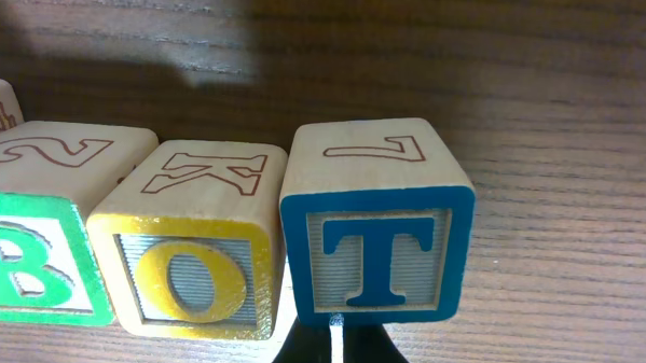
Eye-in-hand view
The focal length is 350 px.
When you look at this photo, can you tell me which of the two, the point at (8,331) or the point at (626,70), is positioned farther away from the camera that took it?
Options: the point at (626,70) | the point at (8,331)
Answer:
the point at (8,331)
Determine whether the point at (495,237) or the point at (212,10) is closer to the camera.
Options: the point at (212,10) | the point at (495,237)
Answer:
the point at (212,10)
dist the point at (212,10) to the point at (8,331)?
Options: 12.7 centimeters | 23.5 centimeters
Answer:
12.7 centimeters
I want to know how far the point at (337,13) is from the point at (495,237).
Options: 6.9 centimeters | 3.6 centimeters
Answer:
6.9 centimeters
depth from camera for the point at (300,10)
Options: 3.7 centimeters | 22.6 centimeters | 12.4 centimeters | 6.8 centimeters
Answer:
6.8 centimeters
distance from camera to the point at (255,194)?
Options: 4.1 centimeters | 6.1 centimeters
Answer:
6.1 centimeters
